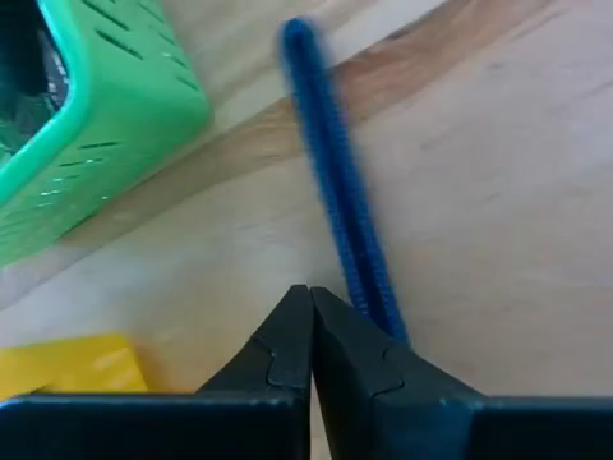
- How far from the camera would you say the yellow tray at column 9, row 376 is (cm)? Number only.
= 9.4
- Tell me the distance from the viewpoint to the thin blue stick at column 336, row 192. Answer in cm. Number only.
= 10.7
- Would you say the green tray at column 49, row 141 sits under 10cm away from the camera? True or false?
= true
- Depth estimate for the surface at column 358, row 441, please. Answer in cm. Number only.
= 6.5
